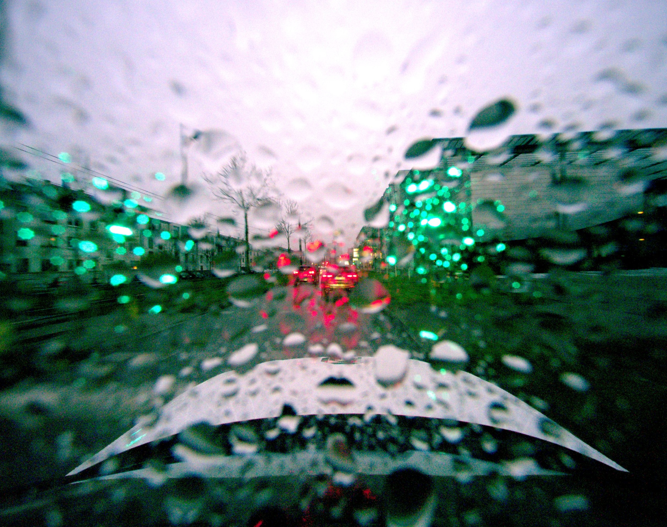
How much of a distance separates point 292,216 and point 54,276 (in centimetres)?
3265

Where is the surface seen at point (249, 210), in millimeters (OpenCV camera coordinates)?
(-6430, -3708, 18161)

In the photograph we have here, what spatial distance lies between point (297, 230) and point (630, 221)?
52.9 m

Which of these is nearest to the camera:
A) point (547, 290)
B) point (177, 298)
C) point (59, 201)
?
point (547, 290)

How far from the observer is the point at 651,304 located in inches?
276

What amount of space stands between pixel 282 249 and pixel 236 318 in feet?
208

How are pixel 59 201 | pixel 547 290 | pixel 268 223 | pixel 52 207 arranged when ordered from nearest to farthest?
1. pixel 547 290
2. pixel 268 223
3. pixel 52 207
4. pixel 59 201

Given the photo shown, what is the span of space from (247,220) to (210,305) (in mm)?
8077

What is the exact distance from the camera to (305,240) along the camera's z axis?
4216 centimetres

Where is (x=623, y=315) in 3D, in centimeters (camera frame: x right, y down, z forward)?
(687, 127, 602)

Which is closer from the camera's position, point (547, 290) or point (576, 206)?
point (547, 290)

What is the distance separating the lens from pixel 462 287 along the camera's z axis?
1295 centimetres

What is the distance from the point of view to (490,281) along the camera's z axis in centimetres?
1010

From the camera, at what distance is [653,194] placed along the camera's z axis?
121 ft

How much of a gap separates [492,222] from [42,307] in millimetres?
42228

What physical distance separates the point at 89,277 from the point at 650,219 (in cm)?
6016

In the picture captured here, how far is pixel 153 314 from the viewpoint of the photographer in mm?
8363

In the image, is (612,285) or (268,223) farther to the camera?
(268,223)

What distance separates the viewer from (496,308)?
7779mm

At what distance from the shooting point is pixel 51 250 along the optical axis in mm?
32594

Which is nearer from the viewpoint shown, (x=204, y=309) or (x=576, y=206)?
(x=204, y=309)

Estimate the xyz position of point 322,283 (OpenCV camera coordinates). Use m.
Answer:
(-0.71, 0.98, 11.62)

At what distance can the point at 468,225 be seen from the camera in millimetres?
35851
